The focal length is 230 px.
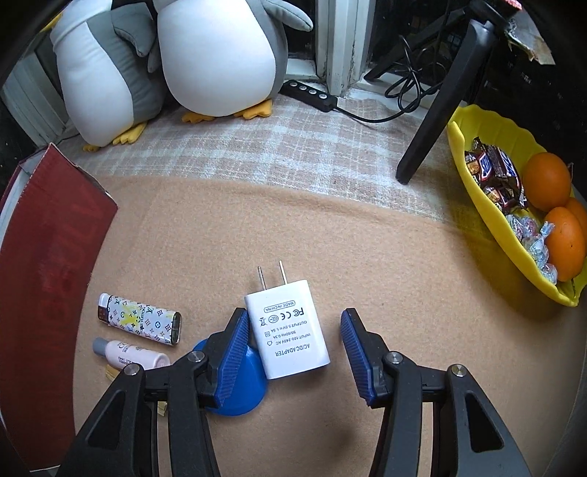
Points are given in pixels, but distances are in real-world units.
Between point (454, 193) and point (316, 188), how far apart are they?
0.412 feet

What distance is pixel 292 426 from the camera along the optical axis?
0.108m

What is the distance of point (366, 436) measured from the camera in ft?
0.338

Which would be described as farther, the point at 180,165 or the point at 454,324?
the point at 180,165

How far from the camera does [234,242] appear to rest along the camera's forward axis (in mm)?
149

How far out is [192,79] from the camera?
0.138m

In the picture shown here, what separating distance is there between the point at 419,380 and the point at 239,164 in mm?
186

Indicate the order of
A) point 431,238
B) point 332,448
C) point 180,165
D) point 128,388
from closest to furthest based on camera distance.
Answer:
point 128,388
point 332,448
point 431,238
point 180,165

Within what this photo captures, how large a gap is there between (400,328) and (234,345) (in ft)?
0.326

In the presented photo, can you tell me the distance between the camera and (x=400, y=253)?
142 millimetres

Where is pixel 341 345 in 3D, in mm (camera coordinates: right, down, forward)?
(27, 53, 125)

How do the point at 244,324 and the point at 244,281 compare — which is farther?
the point at 244,281

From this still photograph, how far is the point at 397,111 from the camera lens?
7.45 inches

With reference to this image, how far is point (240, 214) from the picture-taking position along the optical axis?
0.156 m

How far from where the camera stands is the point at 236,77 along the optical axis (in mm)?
144

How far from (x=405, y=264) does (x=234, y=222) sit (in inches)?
4.78

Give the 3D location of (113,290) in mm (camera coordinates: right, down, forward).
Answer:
(-148, 29, 140)

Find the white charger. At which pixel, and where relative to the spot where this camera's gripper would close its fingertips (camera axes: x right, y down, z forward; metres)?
(288, 330), offset (-0.004, 0.001, -0.021)
